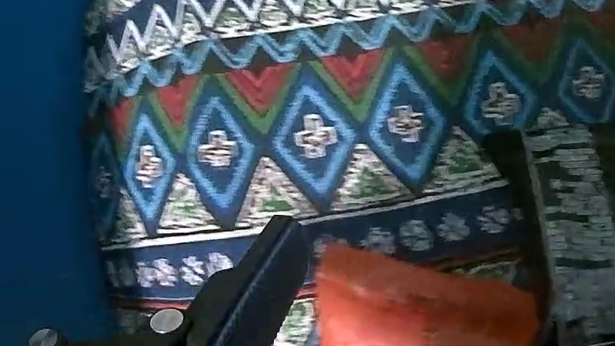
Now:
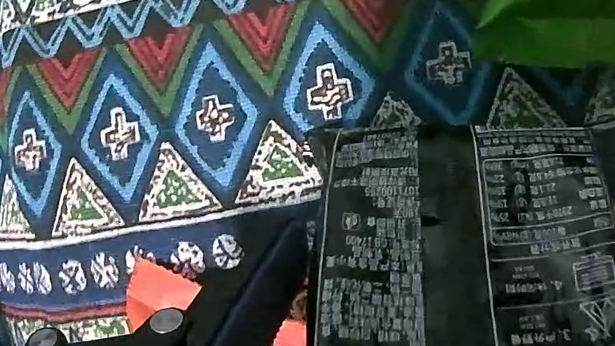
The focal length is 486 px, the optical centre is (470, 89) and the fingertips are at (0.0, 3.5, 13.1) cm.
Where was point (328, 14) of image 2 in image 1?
[497, 44]
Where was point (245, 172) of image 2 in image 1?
[432, 167]
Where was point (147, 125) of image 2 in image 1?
[343, 129]
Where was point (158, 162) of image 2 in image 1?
[352, 160]
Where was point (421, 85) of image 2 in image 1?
[569, 99]
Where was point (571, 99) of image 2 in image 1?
out of view
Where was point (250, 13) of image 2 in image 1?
[433, 42]
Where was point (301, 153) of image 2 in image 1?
[480, 152]
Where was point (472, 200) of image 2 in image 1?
out of view
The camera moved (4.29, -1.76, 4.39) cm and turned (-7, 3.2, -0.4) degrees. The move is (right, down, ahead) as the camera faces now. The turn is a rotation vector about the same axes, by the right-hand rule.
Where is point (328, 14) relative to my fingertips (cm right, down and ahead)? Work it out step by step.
Same point in image 1: (497, 44)
Lens distortion: small
With the camera's turn undone = (497, 44) rotated by (7, -3.2, 0.4) degrees = (471, -17)
Shift in x = 471 - 328 = 143 px
Pixels from centre = 471 - 470 = 1 px
Depth = (focal length * move right - pixels from centre * move ahead) / shift = (486 * 4.29 - 1 * 4.39) / 143 = (2084.94 - 4.39) / 143 = 2080.55 / 143 = 14.5 cm
Right of the camera: about -4.4 cm
Down from the camera: about -2.3 cm
Offset = (right, down, depth) - fingertips = (-4.4, -2.3, 14.5) - (0.0, 3.5, 13.1) = (-4.4, -5.8, 1.4) cm
Between the fingers? no
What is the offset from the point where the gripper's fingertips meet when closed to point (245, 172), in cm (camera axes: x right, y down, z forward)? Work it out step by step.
Same point in image 1: (432, 167)
Lens distortion: too large to triangulate
Depth by eye: about 13.0 cm
Right of the camera: about -6.6 cm
Down from the camera: about 2.4 cm
Offset = (right, down, depth) - fingertips = (-6.6, 2.4, 13.0) - (0.0, 3.5, 13.1) = (-6.6, -1.1, -0.1) cm
Between the fingers? no
